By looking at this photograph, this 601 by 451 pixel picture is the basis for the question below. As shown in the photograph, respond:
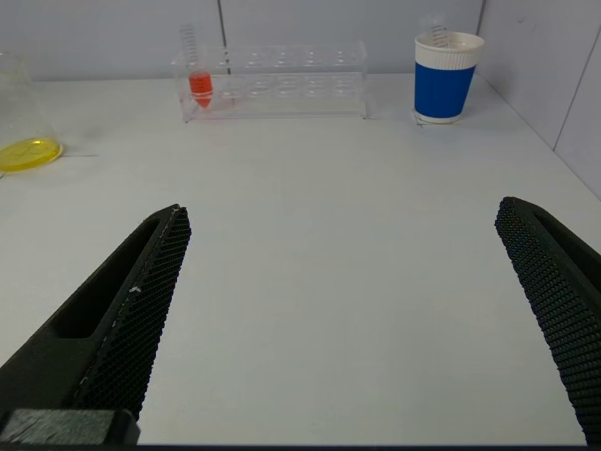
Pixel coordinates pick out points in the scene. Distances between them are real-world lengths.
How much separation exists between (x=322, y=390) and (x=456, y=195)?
0.235 m

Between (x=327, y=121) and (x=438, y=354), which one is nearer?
(x=438, y=354)

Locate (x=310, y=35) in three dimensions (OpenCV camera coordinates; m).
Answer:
(0.017, -0.298, 0.642)

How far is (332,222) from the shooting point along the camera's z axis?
1.164 feet

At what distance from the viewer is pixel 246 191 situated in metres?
0.398

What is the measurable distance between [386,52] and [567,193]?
38.7 centimetres

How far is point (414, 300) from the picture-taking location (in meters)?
0.281

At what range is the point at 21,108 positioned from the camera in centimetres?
43.2

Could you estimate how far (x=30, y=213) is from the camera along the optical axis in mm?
387

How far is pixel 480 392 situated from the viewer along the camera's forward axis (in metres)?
0.225

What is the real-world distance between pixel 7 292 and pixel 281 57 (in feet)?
1.681

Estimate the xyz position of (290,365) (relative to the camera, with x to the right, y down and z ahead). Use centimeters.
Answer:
(-0.6, 8.5, 24.6)

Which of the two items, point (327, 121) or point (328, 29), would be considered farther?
point (328, 29)

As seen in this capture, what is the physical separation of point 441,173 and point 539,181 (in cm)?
9.5

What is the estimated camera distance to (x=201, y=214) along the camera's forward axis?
373mm

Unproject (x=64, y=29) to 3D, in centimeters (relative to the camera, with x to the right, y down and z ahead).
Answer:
(-37.0, -30.6, 64.8)

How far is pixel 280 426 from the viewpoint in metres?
0.216

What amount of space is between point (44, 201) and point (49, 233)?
0.060 m

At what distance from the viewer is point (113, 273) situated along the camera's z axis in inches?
3.77

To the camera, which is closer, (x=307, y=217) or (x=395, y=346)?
(x=395, y=346)

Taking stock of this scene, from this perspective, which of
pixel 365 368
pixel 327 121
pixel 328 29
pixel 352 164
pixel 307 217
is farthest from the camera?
pixel 328 29

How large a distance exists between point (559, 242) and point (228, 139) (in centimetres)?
43.2

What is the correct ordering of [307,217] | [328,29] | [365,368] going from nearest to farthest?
[365,368]
[307,217]
[328,29]
